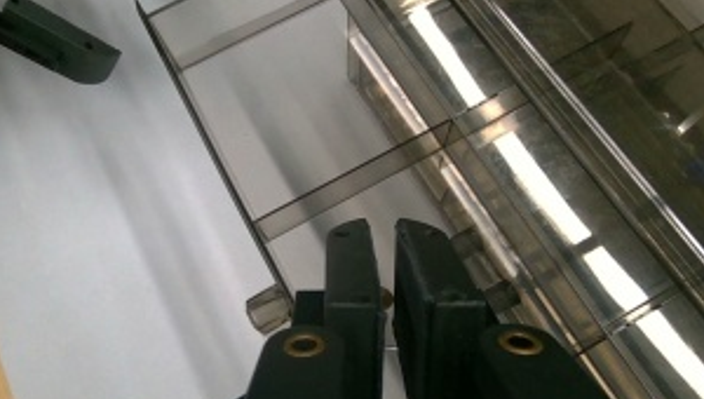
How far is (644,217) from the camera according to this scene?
0.407ft

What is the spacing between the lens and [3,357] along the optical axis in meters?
0.205

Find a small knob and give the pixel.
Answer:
[268,306]

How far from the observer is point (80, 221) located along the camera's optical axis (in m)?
0.229

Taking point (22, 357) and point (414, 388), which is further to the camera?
point (22, 357)

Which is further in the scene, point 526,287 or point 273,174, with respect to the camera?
point 273,174

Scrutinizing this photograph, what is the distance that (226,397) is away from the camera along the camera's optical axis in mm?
201

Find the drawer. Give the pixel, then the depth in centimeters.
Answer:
(231, 97), 25.6 centimeters

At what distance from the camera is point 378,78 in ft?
0.754

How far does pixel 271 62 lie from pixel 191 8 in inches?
4.17

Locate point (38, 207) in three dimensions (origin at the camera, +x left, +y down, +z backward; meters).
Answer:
(0.145, 0.004, -0.231)

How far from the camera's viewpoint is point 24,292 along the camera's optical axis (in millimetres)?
216

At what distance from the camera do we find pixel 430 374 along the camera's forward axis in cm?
7.8

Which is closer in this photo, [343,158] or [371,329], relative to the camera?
[371,329]

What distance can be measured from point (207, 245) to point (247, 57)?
0.102 meters

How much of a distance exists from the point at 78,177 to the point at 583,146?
216mm

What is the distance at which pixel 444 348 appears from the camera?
7.7cm

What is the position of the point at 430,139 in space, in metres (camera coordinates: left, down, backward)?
(-0.024, -0.018, -0.156)
